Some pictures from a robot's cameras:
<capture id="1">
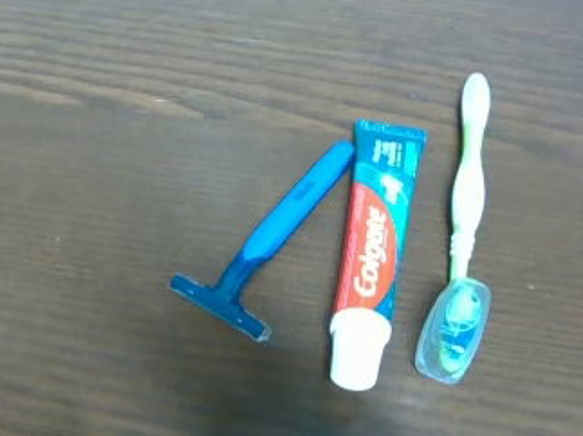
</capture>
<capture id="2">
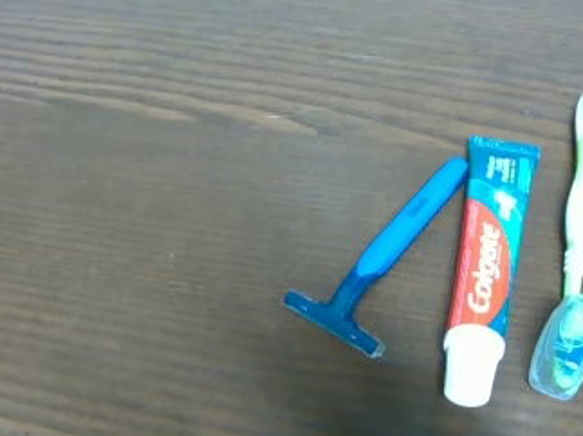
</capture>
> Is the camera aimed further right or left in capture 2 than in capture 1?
left
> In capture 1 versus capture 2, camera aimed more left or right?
right
